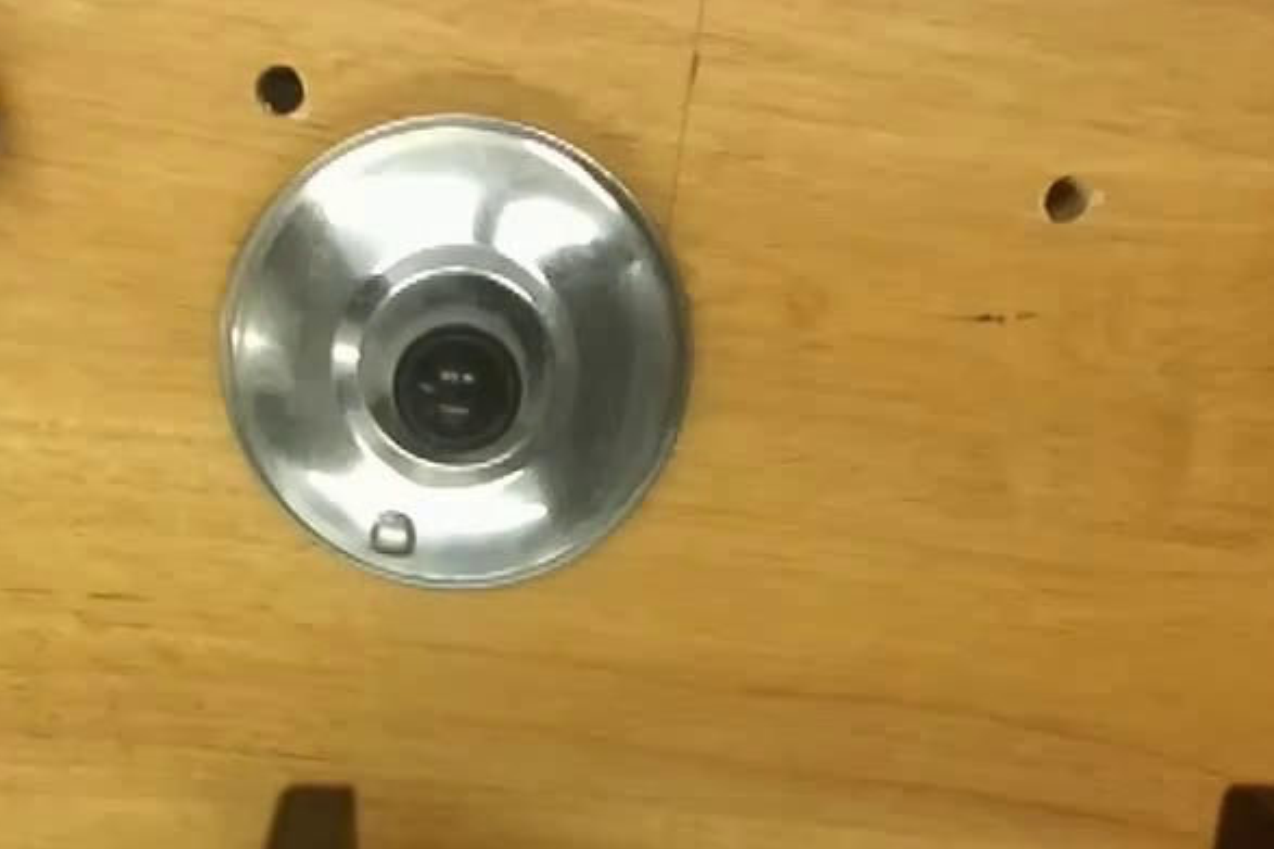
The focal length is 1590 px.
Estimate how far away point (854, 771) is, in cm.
36.9
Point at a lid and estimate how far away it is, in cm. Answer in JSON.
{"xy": [450, 302], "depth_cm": 31.1}
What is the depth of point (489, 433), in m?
0.308
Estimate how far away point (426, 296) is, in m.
0.311
